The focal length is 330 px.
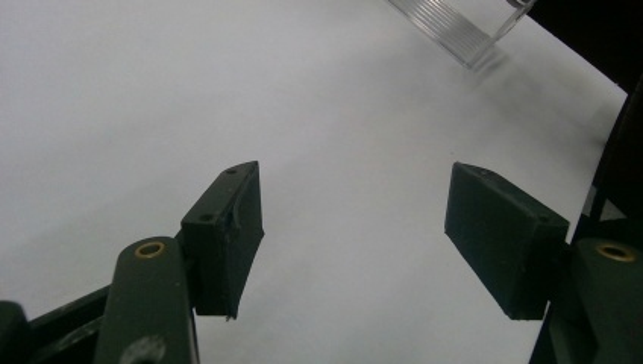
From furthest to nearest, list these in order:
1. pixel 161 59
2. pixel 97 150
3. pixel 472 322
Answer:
pixel 161 59, pixel 472 322, pixel 97 150

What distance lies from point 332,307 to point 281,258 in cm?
3.7

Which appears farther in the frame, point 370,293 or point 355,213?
point 355,213

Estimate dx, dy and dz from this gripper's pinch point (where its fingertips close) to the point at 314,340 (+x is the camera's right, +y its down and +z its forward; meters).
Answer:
(-0.013, 0.075, 0.047)

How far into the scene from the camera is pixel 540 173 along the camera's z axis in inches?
11.55

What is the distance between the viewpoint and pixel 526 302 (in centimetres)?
7.5

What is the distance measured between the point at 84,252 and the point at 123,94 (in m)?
0.095

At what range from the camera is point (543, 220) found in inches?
2.75

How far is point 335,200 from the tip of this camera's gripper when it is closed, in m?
0.093

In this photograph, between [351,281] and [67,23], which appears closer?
[351,281]

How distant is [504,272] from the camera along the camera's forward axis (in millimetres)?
79

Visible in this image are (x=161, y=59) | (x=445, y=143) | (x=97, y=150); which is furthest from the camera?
(x=445, y=143)

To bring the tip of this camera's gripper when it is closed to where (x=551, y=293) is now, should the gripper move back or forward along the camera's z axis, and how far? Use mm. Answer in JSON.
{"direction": "back", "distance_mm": 38}

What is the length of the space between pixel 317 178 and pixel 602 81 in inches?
18.58

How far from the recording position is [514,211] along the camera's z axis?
0.249ft

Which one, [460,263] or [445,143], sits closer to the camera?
[460,263]

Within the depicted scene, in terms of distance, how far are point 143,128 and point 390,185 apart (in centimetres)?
15.6

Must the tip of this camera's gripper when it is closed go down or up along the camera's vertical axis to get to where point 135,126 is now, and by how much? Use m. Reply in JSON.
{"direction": "up", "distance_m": 0.033}

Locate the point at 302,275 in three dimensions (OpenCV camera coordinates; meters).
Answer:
(-0.010, 0.049, 0.173)

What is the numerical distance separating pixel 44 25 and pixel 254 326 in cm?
21.6

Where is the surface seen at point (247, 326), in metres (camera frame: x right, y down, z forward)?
(-0.034, 0.067, 0.152)

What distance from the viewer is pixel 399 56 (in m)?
0.309

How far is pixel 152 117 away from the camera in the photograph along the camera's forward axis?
0.190 meters

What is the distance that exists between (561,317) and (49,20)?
11.14 inches

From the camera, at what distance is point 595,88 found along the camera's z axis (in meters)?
0.425

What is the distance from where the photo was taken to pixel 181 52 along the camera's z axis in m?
0.222

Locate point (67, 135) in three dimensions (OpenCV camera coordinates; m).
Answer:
(-0.131, -0.024, 0.168)
